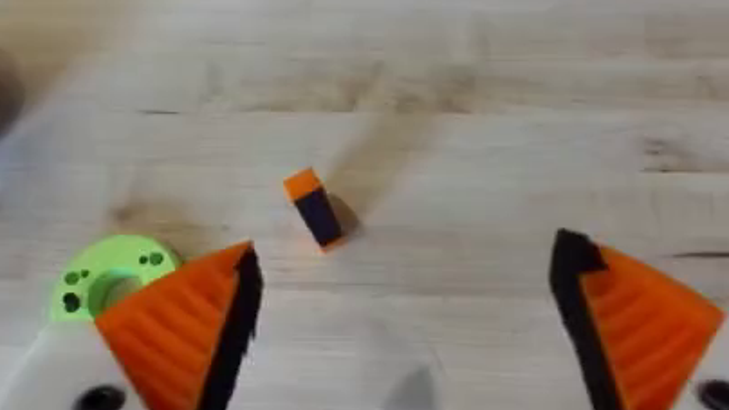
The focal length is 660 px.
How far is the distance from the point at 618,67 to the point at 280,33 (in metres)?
0.264

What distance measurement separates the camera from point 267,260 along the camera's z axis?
1.509 ft

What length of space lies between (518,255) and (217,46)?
294 millimetres

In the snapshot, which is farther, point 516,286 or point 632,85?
point 632,85

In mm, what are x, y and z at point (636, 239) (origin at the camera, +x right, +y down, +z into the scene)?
(180, 23, 430)

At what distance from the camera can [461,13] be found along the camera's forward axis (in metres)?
0.523

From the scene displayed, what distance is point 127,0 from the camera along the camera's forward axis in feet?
1.889

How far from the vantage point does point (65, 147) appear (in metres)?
0.522

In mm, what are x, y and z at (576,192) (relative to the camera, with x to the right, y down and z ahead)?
(146, -9, 449)

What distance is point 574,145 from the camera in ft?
1.519

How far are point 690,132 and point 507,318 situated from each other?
0.187 m

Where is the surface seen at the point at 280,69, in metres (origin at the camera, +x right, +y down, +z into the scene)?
(-0.065, -0.106, 0.524)

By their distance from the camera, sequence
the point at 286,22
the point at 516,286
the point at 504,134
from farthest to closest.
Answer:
the point at 286,22
the point at 504,134
the point at 516,286

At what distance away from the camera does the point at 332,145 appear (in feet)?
1.607

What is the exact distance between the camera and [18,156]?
52.4cm

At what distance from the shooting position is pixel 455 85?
497 mm

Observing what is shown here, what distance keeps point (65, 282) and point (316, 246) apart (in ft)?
0.554

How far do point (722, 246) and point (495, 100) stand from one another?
0.605 ft

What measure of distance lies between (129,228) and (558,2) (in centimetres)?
36.8

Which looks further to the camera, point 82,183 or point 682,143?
point 82,183

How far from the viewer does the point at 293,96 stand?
0.512m

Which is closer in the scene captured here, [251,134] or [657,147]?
[657,147]

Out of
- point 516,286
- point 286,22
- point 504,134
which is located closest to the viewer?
point 516,286
